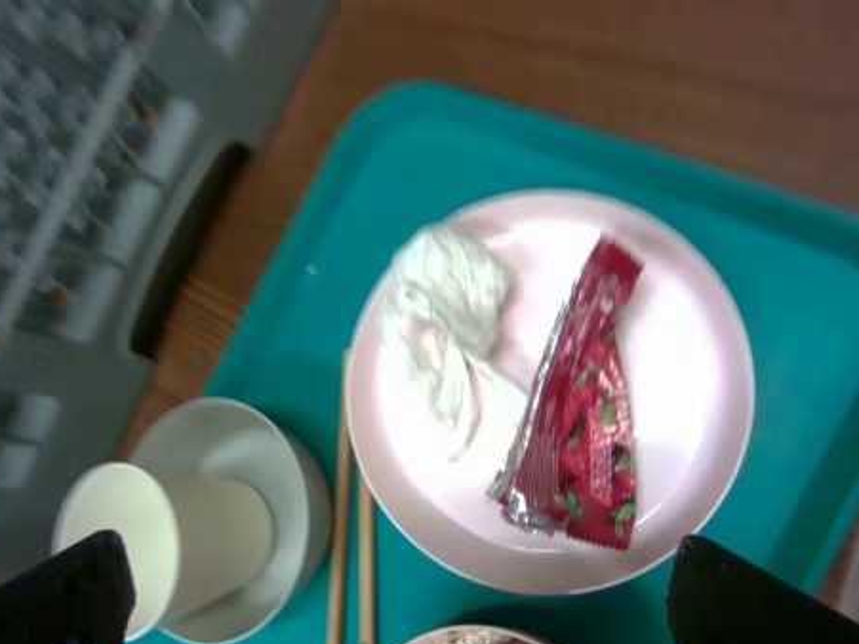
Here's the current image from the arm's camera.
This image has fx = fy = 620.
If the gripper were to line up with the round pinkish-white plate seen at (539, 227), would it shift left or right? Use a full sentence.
In this image, the round pinkish-white plate seen at (539, 227) sits on the gripper's right.
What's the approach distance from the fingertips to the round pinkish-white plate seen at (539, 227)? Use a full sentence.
Counting only the direction the gripper points, the round pinkish-white plate seen at (539, 227) is ahead of the jaw tips by 23.0 cm.
